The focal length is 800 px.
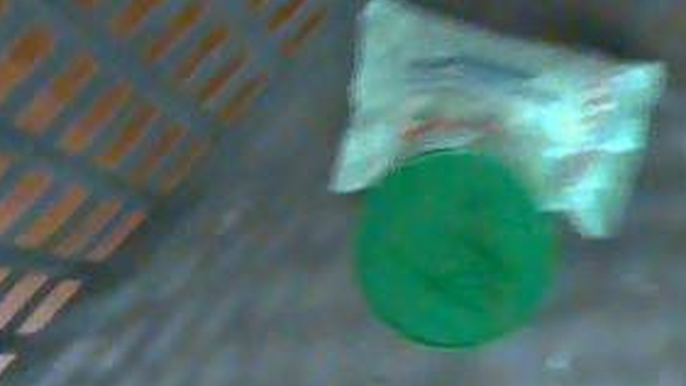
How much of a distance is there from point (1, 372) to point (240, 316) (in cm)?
8.9

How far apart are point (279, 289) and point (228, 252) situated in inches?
1.04

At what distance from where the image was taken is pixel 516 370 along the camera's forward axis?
0.334 meters

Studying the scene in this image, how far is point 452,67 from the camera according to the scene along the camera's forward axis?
32.7 cm

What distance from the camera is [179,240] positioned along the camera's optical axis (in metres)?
0.353

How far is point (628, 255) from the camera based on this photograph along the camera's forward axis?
33.4cm

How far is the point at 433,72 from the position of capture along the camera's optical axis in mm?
330

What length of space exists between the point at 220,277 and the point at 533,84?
6.04 inches

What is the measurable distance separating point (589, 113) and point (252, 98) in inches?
5.43

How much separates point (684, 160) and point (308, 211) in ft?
0.552

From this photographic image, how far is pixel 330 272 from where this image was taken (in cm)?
34.6

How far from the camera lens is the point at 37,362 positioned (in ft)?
1.137

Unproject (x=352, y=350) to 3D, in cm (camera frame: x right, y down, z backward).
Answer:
(0.5, 6.7, -34.1)

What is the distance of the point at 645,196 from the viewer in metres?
0.336

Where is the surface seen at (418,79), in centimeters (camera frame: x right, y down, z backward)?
(3.2, -4.7, -33.2)

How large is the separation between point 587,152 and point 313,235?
0.398ft

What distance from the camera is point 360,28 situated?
35.2 cm

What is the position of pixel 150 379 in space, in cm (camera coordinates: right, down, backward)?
(-7.7, 7.7, -34.7)
